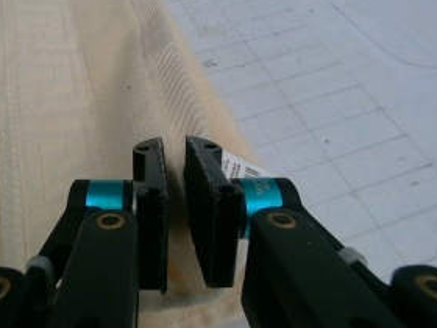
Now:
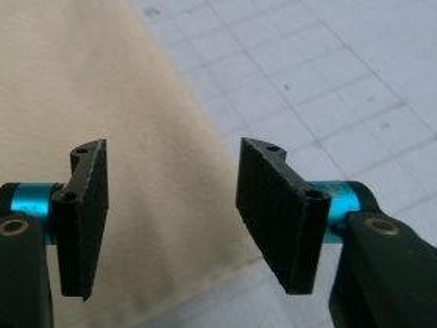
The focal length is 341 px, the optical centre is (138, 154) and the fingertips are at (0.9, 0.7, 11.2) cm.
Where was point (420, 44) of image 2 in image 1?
out of view
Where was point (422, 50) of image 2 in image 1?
out of view
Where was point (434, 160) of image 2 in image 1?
out of view
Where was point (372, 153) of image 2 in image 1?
[402, 207]
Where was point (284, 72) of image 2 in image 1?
[325, 128]
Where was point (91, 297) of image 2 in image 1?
[166, 300]
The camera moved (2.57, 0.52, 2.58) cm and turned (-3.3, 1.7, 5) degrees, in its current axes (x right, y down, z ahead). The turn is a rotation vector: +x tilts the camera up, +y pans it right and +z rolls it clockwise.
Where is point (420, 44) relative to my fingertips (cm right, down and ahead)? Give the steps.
Same point in image 1: out of view, so can't triangulate
Estimated depth ≈ 16.9 cm
Right of the camera ≈ 14.2 cm
Down from the camera ≈ -5.5 cm
From the fingertips = (right, down, depth) − fingertips = (14.2, -5.5, 16.9) − (0.9, 0.7, 11.2) = (13.3, -6.2, 5.7) cm
Between the fingers? no
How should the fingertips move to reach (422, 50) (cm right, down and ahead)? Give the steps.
Same point in image 1: out of view, so can't triangulate
Estimated depth ≈ 16.7 cm
Right of the camera ≈ 14.1 cm
Down from the camera ≈ -5.1 cm
From the fingertips = (right, down, depth) − fingertips = (14.1, -5.1, 16.7) − (0.9, 0.7, 11.2) = (13.2, -5.8, 5.5) cm
Between the fingers? no
